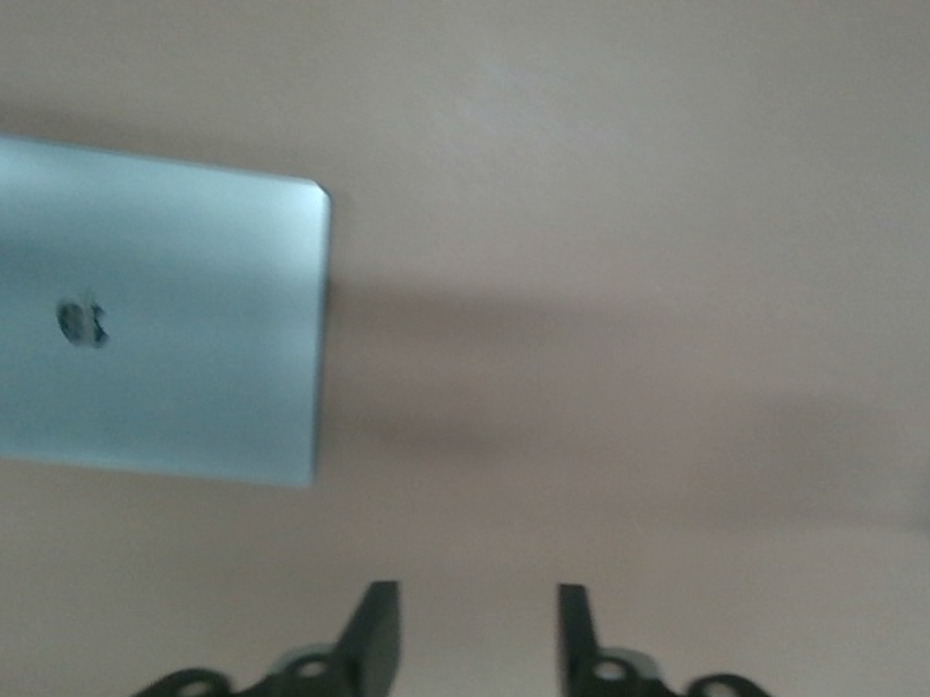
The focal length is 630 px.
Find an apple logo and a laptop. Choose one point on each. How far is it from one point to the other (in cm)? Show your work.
Apple logo: at (81, 315), depth ≈ 40.7 cm
Laptop: at (164, 279), depth ≈ 40.5 cm
Gap across the image ≈ 6.1 cm
Depth gap = 40.7 - 40.5 = 0.2 cm
Straight-line distance = √(gap across the image² + depth gap²) = √(6.1² + 0.2²) = 6.1 cm
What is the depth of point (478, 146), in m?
0.402
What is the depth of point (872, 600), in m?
0.537
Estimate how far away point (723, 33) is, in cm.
39.3
